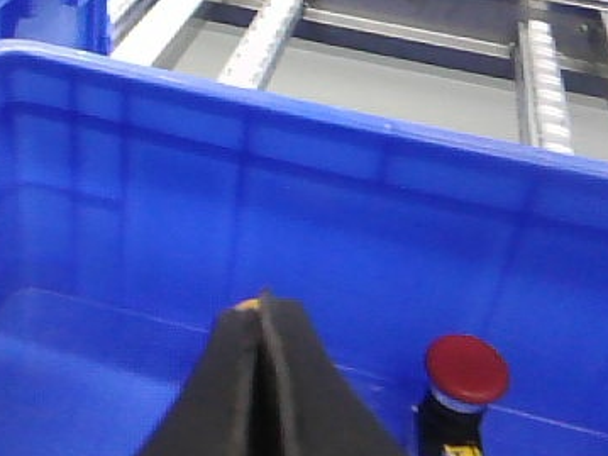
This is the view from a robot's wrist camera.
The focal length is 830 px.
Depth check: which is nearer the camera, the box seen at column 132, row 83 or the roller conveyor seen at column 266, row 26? The box is closer to the camera.
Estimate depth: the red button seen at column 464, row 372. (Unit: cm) Around 37.1 centimeters.
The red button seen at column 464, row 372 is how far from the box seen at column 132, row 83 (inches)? 8.0 inches
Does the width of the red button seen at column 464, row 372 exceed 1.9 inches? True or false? False
